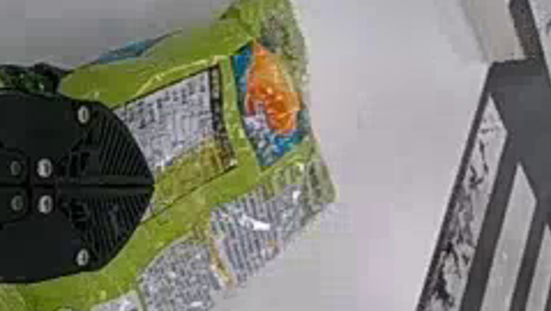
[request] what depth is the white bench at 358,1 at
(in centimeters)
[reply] 43.4 cm
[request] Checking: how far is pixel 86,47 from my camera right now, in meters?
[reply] 0.261 m
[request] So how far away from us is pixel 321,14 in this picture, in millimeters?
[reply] 397 mm
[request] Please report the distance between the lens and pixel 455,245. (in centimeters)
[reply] 247.3 cm
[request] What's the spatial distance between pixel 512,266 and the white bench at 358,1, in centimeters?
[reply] 327.7 cm
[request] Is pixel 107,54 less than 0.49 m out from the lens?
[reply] yes
